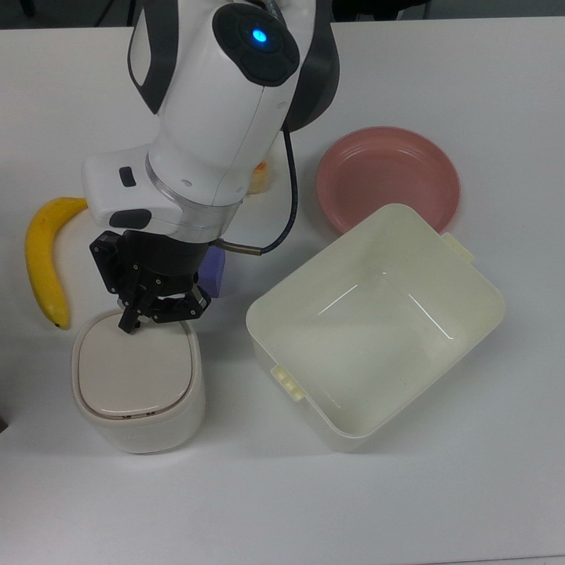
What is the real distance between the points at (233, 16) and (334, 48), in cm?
14.0
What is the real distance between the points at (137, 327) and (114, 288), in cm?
5.4
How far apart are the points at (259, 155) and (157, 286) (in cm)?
18.7
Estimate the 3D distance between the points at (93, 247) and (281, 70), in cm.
27.9
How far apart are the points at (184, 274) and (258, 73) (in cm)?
21.8
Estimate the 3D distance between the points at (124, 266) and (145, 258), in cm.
6.4
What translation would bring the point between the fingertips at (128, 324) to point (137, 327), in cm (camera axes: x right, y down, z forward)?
1.3, 0.2, -1.4
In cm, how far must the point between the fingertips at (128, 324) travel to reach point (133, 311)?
2.5
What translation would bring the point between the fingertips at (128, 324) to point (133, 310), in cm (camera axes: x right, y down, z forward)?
1.0, -1.6, -2.3
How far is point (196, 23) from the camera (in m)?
0.512
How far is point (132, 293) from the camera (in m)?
0.678
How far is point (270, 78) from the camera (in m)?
0.484
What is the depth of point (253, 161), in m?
0.534
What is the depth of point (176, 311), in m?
0.677
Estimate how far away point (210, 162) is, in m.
0.522
